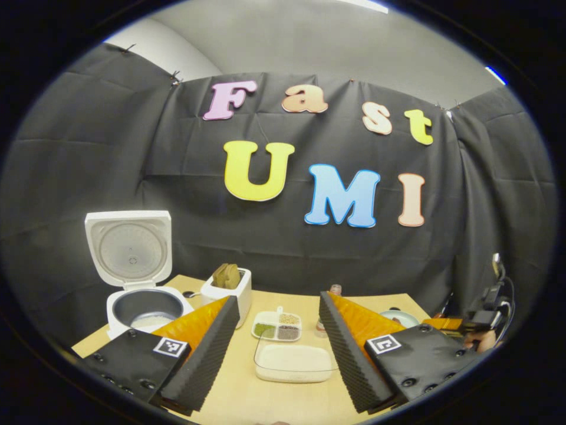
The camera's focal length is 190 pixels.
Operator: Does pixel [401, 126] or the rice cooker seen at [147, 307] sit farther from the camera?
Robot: Pixel [401, 126].
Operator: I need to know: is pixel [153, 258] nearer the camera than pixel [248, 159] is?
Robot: Yes.
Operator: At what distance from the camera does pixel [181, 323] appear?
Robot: About 3.4 inches.
